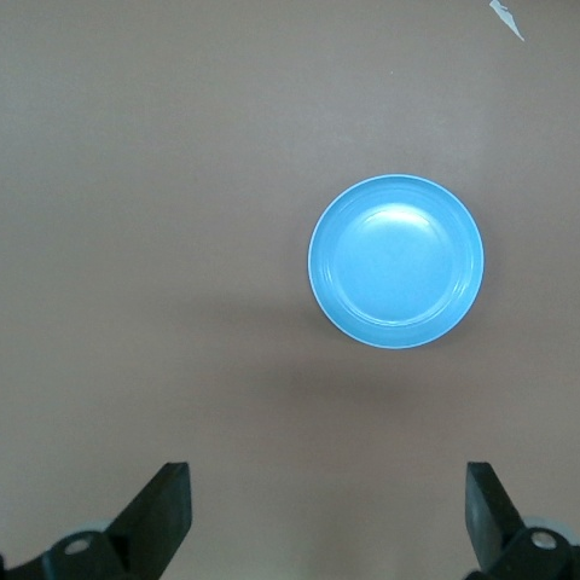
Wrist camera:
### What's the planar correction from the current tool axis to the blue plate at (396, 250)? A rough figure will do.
5 cm right and 8 cm up

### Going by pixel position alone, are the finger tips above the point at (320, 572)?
yes

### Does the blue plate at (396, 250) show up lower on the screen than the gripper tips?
no

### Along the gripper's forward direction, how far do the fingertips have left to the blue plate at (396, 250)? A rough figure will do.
39 cm

